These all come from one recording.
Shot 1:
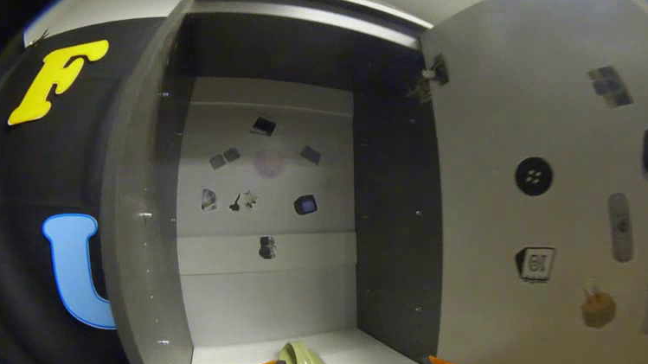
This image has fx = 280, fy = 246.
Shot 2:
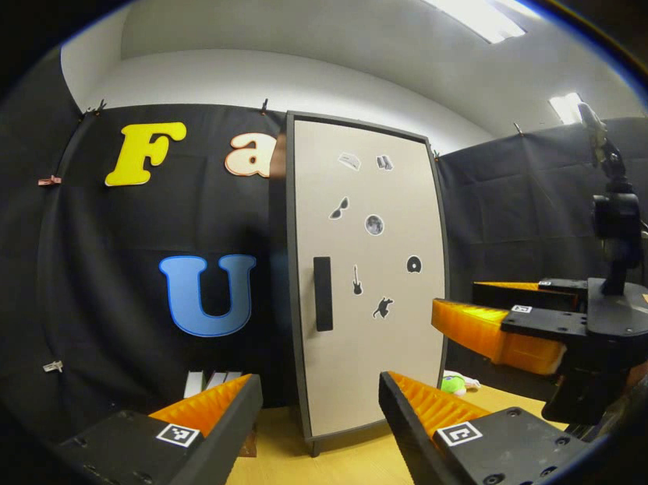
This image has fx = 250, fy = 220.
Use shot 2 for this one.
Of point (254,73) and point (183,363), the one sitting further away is point (254,73).
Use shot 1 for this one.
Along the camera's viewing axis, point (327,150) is 588 millimeters out.
